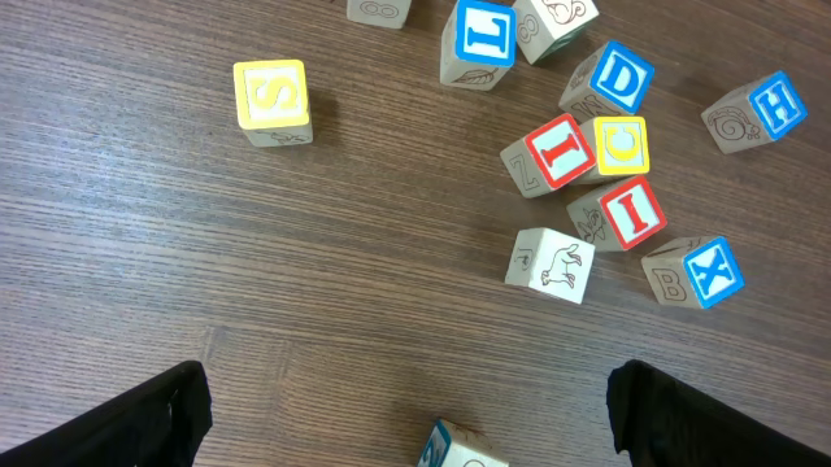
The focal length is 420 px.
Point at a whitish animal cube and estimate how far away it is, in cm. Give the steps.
Location: (552, 265)
Edge pixels: (511, 251), (590, 273)
Size in the image = sqrt((590 - 511)**2 + (273 - 251)**2) = 82 px
Actual size ~ 4.0 cm
Distance = focal length * actual size / size in the image = 420 * 4.0 / 82 = 20.5 cm
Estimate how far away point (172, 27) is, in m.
0.205
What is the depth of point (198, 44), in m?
0.206
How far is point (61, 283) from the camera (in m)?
0.189
